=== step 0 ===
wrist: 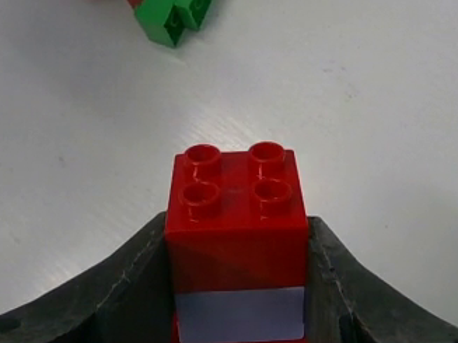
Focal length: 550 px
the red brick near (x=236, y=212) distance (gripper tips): 2.1 cm
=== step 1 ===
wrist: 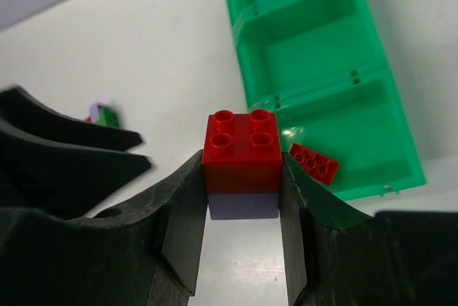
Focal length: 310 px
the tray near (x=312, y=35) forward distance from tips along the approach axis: 27.4 cm
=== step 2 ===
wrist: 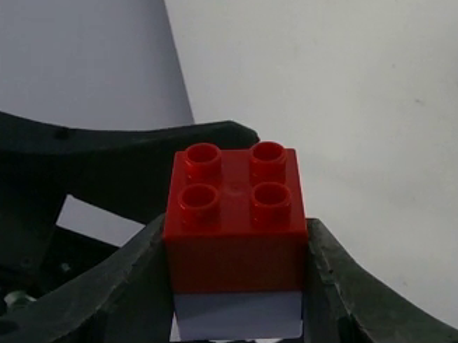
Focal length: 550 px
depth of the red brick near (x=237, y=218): 12.7 cm
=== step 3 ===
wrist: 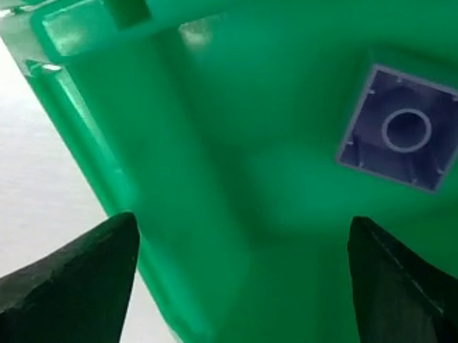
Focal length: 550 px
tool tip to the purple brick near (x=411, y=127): 6.3 cm
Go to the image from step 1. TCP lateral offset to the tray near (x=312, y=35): 8.0 cm right
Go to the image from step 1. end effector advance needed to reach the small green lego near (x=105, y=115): 25.6 cm
